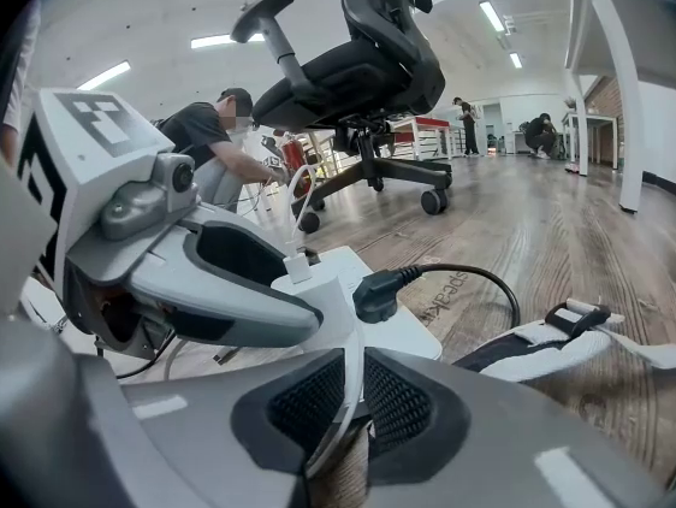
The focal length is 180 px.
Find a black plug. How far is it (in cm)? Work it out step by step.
Location: (375, 302)
Edges: (362, 321), (396, 269)
Apparent span = √((396 - 362)² + (321 - 269)²) = 62 px
True span ≈ 4.8 cm
Distance from the camera = focal length · true span / apparent span = 180 · 4.8 / 62 = 13.9 cm
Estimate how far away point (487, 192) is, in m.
0.54
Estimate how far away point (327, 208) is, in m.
0.81
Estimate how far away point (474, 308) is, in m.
0.16
